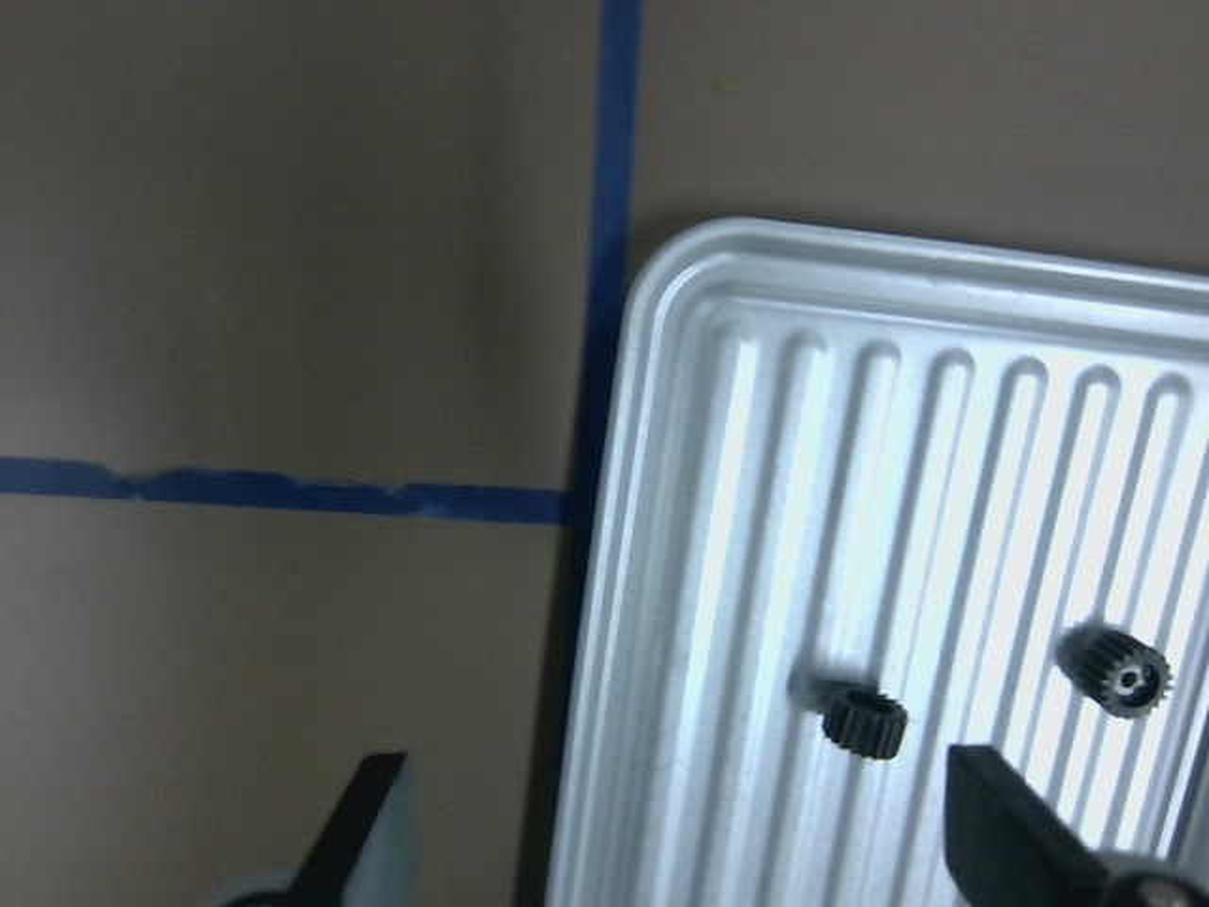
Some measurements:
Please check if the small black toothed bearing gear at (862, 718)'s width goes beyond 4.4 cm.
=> No.
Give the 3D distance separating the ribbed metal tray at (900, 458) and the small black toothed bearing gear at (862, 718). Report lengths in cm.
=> 7.0 cm.
